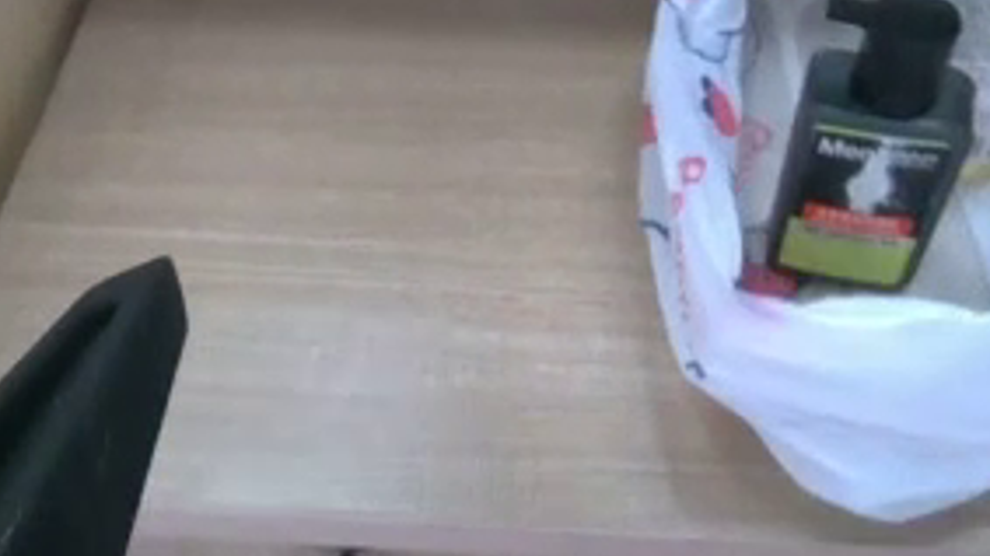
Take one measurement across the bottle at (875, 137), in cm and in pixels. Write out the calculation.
Real span ≈ 6.0 cm
Endpoints: (796, 121), (964, 156)
Apparent span = √((964 - 796)² + (156 - 121)²) = 172 px
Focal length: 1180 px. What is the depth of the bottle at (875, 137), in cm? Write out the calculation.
Distance from the camera = focal length · real span / apparent span = 1180 · 6.0 / 172 = 41.2 cm
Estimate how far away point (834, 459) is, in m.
0.398
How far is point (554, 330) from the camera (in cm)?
47.9
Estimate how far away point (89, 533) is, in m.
0.102
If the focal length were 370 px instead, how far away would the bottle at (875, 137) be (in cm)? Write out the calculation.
Distance from the camera = focal length · real span / apparent span = 370 · 6.0 / 172 = 12.9 cm
